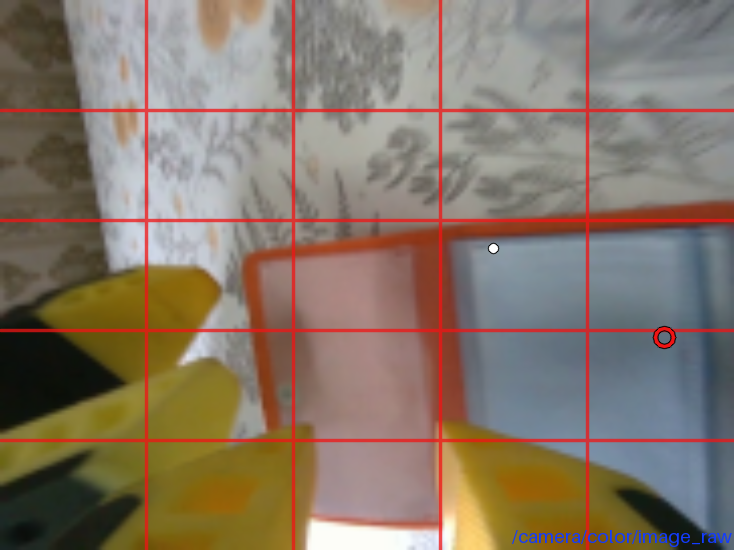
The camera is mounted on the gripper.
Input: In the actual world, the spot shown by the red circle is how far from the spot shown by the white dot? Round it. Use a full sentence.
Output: The Euclidean distance from the spot shown by the red circle to the spot shown by the white dot measures 5cm.
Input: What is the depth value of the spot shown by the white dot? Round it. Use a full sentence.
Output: Seen from the camera, the spot shown by the white dot lies at a depth of 13cm.
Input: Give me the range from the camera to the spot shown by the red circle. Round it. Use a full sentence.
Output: From the viewpoint of this photo, the spot shown by the red circle is 10cm away.
